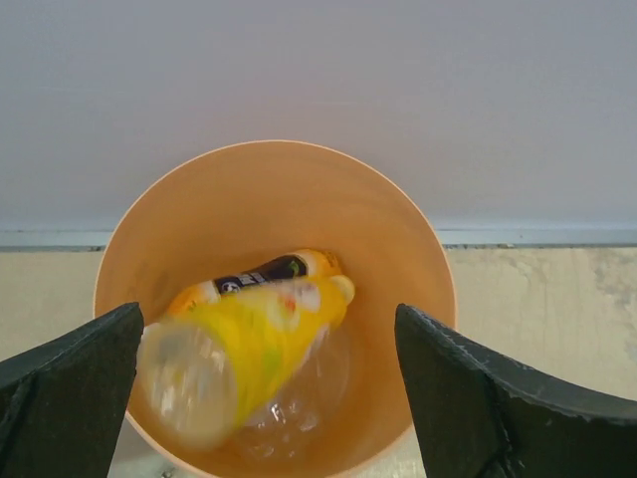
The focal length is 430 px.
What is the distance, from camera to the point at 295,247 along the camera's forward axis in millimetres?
429

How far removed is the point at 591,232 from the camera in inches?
24.48

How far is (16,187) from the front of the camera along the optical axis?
1.490ft

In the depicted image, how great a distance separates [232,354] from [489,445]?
0.200m

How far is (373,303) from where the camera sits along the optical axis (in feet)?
1.290

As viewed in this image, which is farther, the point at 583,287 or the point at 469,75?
the point at 583,287

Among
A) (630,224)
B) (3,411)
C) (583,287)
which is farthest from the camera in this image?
(630,224)

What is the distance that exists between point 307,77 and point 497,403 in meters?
0.317

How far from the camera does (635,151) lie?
474 millimetres

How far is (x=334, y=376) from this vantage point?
404mm

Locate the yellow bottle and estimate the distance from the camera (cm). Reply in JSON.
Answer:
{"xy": [261, 334], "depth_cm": 29.1}

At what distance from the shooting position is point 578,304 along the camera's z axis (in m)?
0.568

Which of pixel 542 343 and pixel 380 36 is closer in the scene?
pixel 380 36

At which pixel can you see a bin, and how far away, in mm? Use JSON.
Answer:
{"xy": [276, 149], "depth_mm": 324}

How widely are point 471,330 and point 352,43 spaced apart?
372 millimetres

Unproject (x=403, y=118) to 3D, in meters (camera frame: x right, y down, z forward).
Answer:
(0.078, -0.112, 0.402)

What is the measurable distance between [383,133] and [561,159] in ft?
0.684

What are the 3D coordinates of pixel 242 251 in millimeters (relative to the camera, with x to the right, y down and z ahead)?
(-75, 12, 416)

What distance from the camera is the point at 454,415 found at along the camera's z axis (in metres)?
0.099
